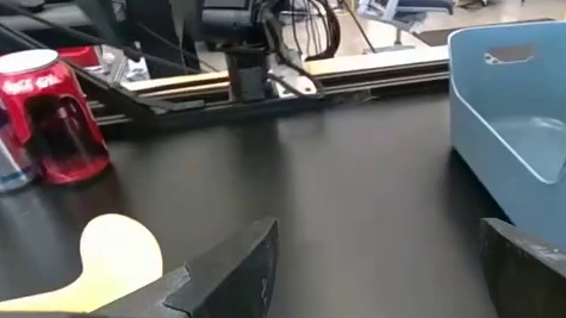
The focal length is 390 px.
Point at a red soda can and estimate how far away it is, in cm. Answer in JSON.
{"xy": [41, 95], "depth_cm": 34.5}
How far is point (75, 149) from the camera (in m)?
0.39
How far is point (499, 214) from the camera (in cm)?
35.7
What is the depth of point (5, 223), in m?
0.35
